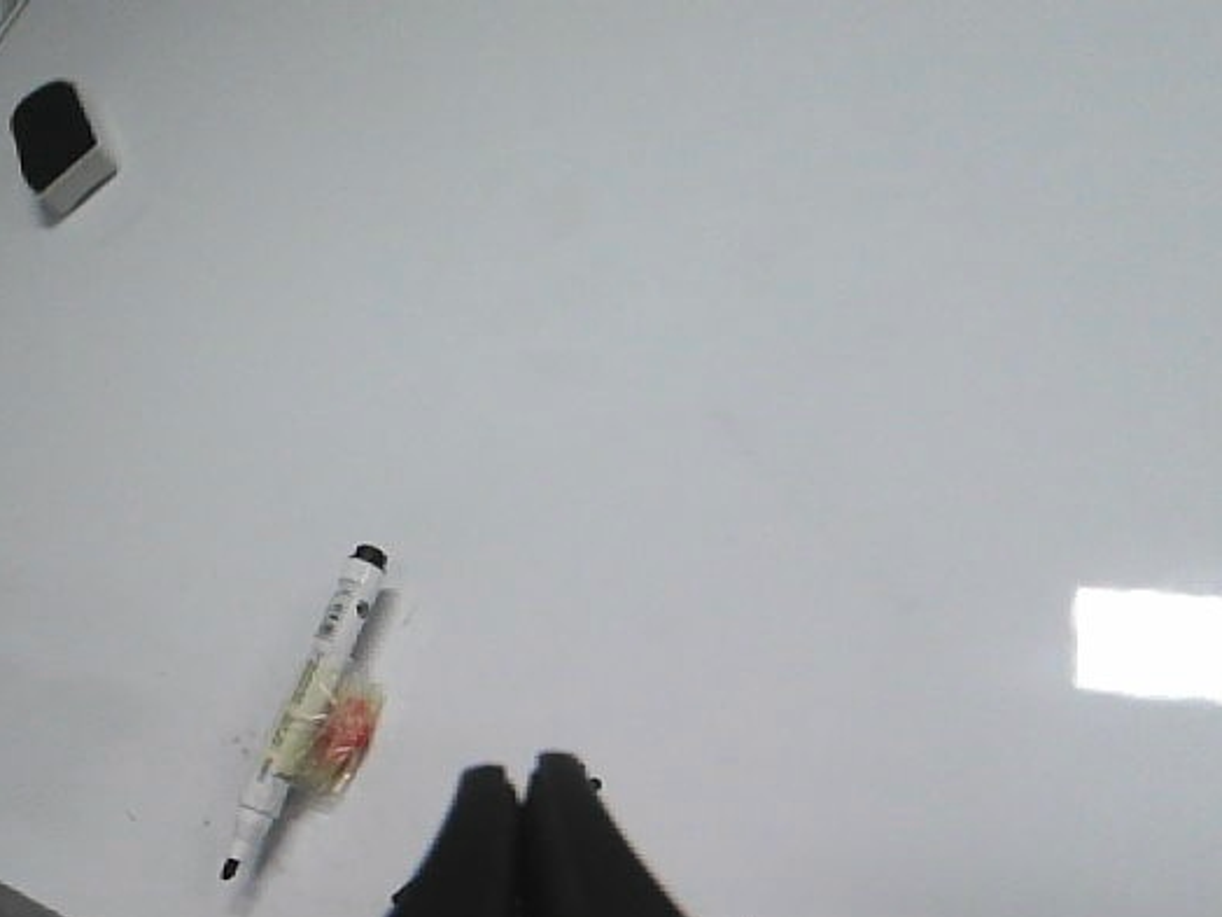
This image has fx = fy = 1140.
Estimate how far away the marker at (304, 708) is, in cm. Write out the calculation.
Physical span ≈ 12.9 cm
Opposite edges: (229, 878), (376, 548)
Span in the image = sqrt((376 - 229)^2 + (878 - 548)^2) = 361 px
Depth = focal length * physical span / span in the image = 1140 * 12.9 / 361 = 40.7 cm
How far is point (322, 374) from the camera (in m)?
0.538
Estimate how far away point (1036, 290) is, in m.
0.381
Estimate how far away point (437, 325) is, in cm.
51.6
